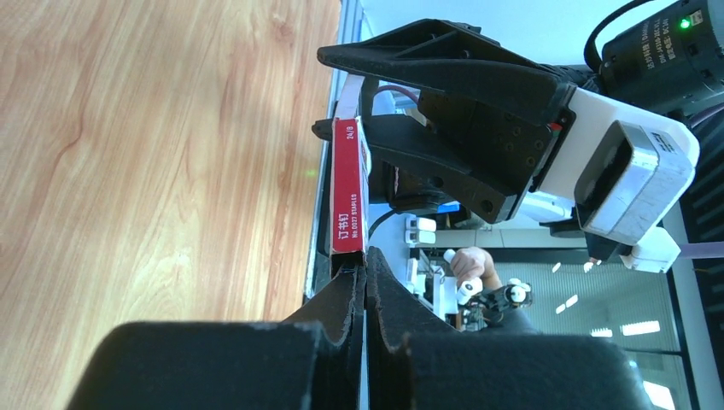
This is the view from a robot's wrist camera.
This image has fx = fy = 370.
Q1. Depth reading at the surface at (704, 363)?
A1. About 2.99 meters

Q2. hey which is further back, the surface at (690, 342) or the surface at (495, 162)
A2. The surface at (690, 342)

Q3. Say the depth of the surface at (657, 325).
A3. About 3.23 meters

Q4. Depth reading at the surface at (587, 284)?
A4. About 3.39 meters

